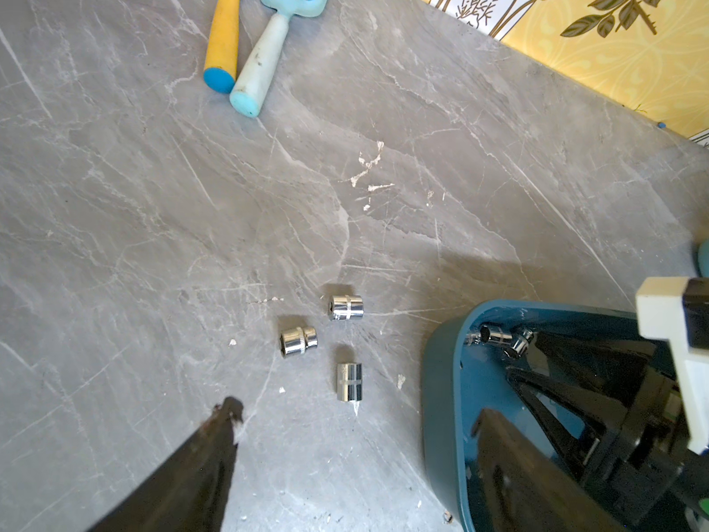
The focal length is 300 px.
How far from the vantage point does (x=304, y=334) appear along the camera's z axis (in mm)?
221

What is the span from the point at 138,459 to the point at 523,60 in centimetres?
57.8

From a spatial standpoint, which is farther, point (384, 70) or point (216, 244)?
point (384, 70)

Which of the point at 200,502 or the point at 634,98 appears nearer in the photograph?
the point at 200,502

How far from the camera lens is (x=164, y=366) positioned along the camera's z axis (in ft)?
0.669

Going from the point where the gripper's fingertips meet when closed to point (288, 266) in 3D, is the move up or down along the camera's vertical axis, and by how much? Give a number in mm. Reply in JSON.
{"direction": "up", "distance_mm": 48}

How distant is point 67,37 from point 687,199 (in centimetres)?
78.8

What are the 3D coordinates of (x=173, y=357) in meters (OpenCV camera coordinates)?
(-0.126, 0.059, 0.207)

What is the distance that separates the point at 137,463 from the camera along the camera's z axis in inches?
7.46

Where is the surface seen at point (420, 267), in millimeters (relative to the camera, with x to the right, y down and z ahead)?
(62, 1, 284)

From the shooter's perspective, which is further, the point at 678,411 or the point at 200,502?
the point at 678,411

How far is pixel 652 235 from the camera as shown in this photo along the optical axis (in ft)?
1.351

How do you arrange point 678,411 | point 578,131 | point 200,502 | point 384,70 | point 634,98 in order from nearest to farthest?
point 200,502
point 678,411
point 384,70
point 578,131
point 634,98

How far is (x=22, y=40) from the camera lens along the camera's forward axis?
0.215 metres

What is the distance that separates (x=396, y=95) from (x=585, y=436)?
1.085ft

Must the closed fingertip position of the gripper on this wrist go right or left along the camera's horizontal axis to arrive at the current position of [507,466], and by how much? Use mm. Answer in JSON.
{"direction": "right", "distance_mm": 41}

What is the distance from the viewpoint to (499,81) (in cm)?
38.2

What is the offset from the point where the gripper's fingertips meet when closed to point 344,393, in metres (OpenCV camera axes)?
(-0.007, 0.040, 0.126)

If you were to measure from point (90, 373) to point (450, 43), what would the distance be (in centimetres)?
47.2

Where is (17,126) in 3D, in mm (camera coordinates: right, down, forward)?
(-237, -92, 204)

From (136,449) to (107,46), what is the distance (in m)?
0.286

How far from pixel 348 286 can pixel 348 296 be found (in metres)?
0.019

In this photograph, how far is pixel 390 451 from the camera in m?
0.240

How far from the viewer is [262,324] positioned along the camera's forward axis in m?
0.229

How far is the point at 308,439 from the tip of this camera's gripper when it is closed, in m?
0.150

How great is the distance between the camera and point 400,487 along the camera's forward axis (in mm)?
237

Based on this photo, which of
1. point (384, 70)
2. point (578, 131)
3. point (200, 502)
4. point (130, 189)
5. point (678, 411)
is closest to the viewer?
point (200, 502)
